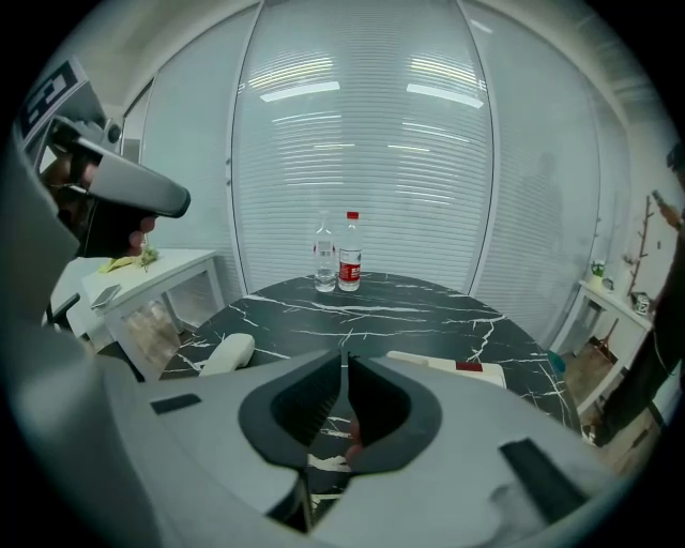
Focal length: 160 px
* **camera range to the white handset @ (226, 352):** 19.4 centimetres
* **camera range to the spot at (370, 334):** 30.7 centimetres
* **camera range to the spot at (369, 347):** 27.6 centimetres
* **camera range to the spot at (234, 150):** 52.8 centimetres
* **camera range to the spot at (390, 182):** 52.7 centimetres
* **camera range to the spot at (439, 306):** 40.3 centimetres
